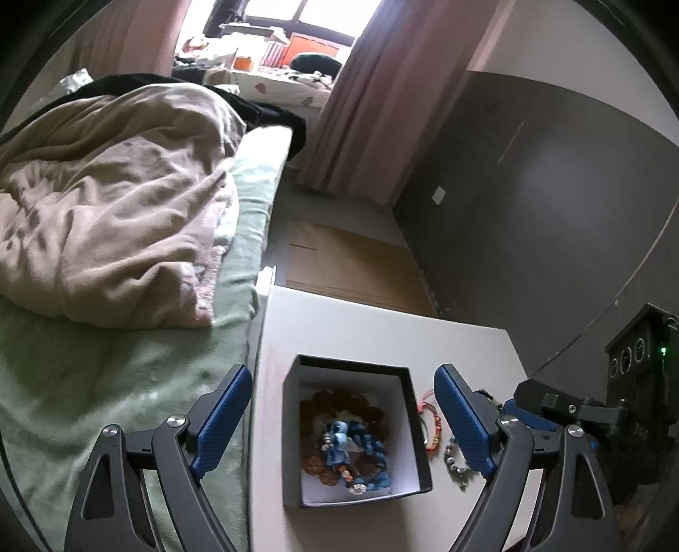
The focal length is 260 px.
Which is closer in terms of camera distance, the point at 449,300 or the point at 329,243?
the point at 449,300

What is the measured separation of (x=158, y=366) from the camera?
0.620 ft

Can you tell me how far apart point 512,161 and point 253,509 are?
1.220m

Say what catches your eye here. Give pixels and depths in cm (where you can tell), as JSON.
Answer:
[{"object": "brown beads", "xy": [340, 404], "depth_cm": 22.0}, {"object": "red cord bracelet", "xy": [431, 421]}]

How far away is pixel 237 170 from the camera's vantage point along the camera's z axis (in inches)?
20.01

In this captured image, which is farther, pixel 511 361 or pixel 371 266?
pixel 371 266

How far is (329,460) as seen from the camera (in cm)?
17.0

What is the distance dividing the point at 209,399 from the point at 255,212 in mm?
405

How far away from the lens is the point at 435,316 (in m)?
1.118

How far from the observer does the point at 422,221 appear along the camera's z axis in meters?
1.369

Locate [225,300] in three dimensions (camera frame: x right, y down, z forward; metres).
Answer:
(-0.131, 0.006, 0.276)

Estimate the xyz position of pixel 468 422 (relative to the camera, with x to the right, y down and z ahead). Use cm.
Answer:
(4.6, 4.6, 7.8)

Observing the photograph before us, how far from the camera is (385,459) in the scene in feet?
0.607

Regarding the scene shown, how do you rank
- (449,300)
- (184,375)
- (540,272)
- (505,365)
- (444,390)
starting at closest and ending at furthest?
(444,390)
(184,375)
(505,365)
(540,272)
(449,300)

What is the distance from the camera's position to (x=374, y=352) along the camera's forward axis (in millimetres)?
298

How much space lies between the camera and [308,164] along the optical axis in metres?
1.361

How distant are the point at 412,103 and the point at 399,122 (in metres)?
0.143

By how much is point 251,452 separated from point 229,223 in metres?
0.308
